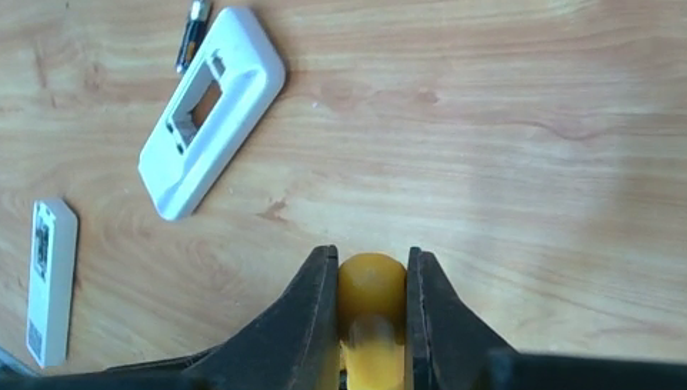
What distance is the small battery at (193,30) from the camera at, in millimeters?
326 millimeters

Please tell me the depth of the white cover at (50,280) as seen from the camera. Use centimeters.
48.6 centimeters

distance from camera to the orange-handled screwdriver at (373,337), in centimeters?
13.0 centimeters

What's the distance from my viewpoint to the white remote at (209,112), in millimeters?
327 millimeters

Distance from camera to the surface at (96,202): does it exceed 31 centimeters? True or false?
true

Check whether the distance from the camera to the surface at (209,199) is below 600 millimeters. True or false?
true

